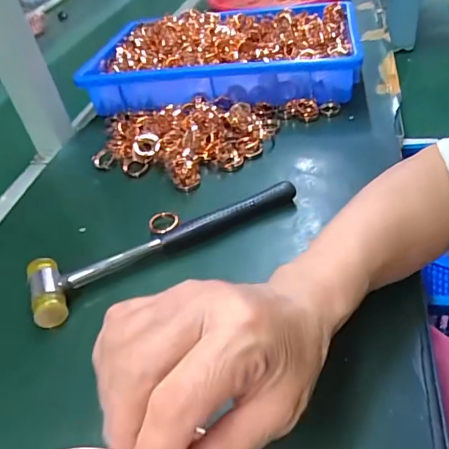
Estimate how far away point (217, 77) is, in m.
0.614
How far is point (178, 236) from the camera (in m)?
0.386
